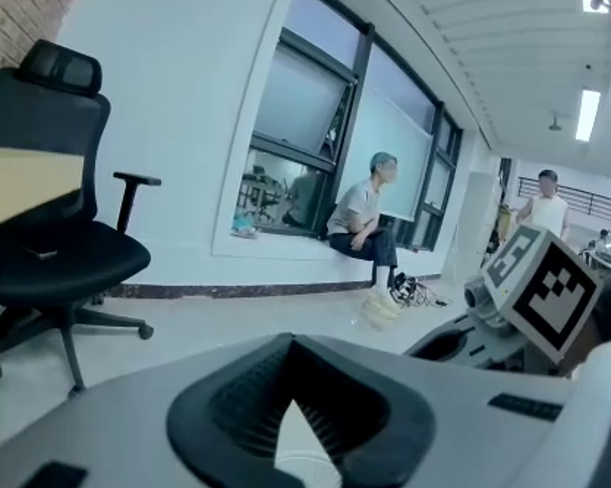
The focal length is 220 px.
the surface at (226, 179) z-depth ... 1.145 meters.
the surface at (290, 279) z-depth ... 1.617 meters.
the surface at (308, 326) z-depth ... 1.339 meters.
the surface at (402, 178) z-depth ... 2.629 meters.
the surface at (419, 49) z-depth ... 1.780 meters.
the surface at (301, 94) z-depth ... 1.579 meters.
